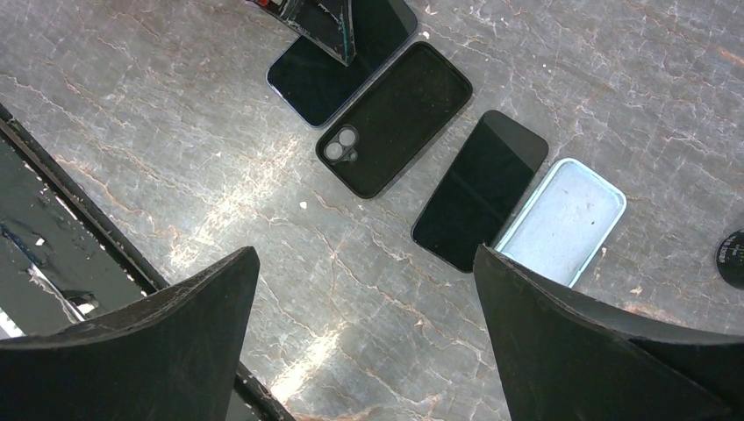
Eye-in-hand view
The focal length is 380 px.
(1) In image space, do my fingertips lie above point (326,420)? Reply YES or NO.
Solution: YES
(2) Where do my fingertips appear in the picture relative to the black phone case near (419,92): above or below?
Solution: below
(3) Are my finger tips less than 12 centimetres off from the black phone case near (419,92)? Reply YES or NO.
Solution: NO
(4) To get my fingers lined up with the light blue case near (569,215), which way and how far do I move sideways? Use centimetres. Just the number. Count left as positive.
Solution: -19.0
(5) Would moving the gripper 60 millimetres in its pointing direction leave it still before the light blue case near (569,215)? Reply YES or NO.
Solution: YES
